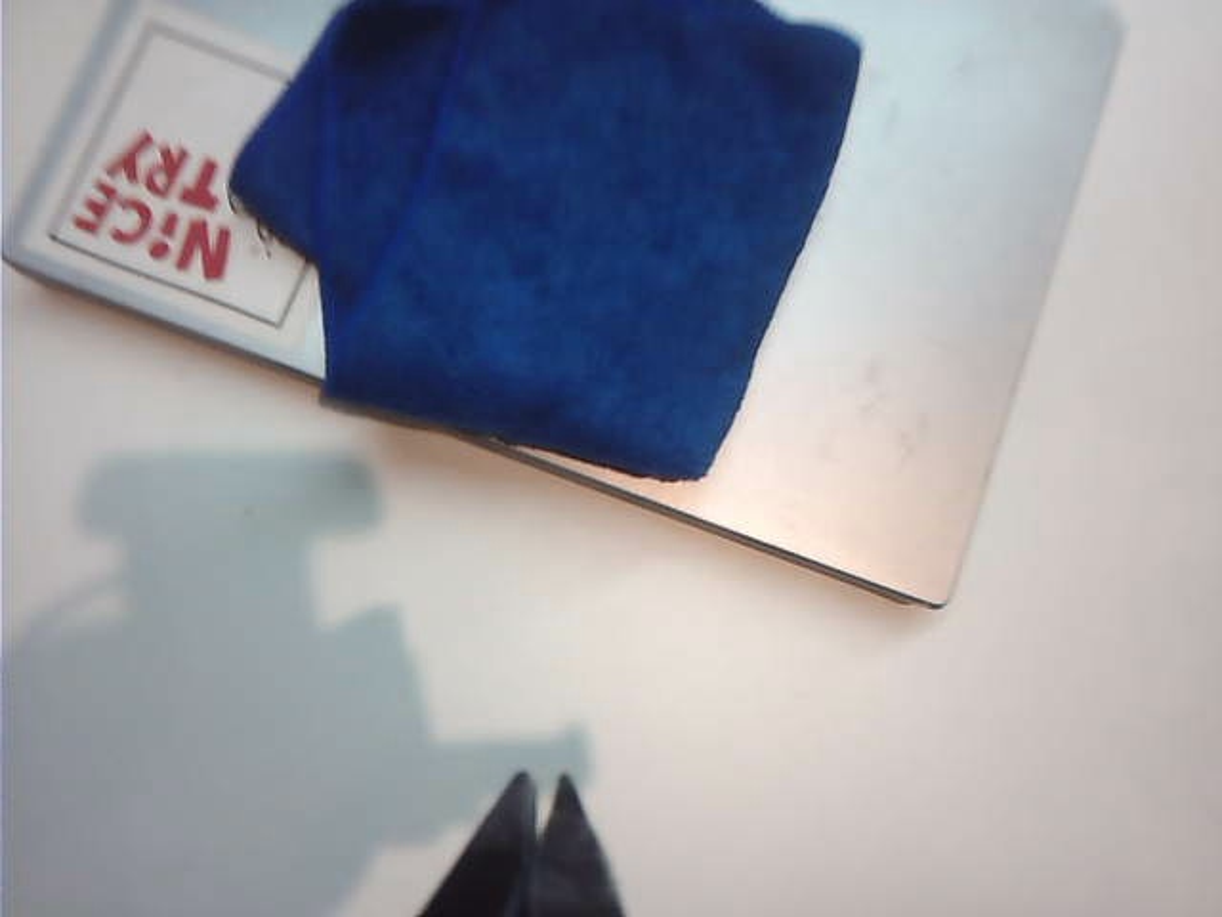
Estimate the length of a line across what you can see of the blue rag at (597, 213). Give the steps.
Actual size: about 16.6 cm
Edges: (257, 131), (793, 261)
Size in the image = sqrt((793 - 257)^2 + (261 - 131)^2) = 552 px
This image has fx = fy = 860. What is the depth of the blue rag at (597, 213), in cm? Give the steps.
Depth = focal length * actual size / size in the image = 860 * 16.6 / 552 = 25.9 cm
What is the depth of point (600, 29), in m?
0.27
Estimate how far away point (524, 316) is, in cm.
25.6
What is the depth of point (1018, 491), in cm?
31.2
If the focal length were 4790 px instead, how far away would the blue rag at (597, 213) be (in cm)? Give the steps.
Depth = focal length * actual size / size in the image = 4790 * 16.6 / 552 = 144.0 cm
